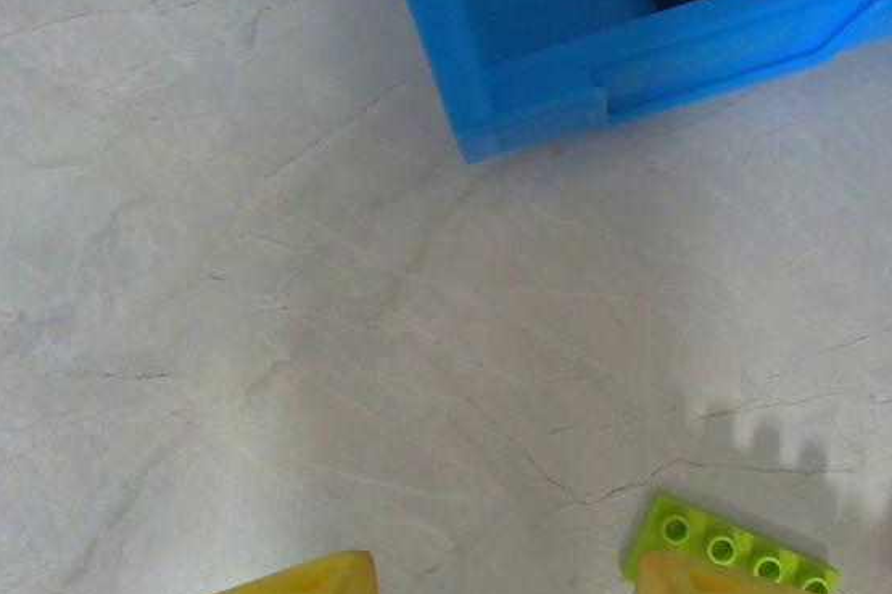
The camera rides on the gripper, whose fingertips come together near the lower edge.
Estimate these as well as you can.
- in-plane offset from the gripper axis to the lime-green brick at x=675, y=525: 6 cm right / 7 cm down
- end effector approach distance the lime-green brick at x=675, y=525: 9 cm
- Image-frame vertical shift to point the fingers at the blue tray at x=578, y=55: Up
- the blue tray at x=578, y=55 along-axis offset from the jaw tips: 11 cm
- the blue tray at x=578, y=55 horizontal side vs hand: Right
